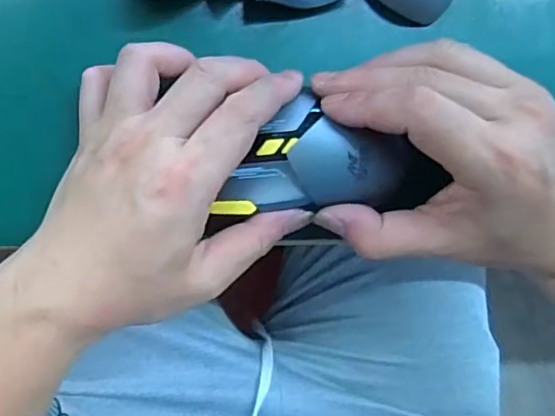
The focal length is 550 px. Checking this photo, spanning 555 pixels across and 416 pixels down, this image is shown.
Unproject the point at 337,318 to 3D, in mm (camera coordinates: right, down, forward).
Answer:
(44, 84, 440)

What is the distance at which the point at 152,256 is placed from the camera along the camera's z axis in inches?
9.36

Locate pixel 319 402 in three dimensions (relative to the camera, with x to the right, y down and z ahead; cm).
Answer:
(2.8, 14.1, 42.2)

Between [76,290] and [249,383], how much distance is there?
213 mm

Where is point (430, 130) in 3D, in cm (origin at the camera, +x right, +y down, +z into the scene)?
(6.2, -3.3, 23.5)

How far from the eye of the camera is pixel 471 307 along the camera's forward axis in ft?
1.482

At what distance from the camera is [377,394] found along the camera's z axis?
0.434 metres

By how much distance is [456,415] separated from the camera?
1.471ft

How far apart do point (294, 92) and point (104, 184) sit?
0.333ft

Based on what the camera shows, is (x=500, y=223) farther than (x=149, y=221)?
Yes

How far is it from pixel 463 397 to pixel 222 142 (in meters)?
0.317

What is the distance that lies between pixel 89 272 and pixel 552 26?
11.52 inches

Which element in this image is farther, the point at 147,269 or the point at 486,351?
the point at 486,351

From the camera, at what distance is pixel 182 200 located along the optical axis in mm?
236

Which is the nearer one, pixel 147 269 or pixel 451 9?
pixel 147 269

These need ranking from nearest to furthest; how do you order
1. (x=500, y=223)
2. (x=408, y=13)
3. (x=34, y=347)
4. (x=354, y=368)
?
(x=34, y=347)
(x=500, y=223)
(x=408, y=13)
(x=354, y=368)

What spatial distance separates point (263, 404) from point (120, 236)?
22.8cm

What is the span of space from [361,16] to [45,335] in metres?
0.234

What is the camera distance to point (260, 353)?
16.98 inches

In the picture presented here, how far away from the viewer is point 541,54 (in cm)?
33.6

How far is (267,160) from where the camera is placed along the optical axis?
0.271 m

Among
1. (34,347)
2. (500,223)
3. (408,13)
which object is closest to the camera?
(34,347)

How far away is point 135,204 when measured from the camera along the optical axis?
0.232 metres
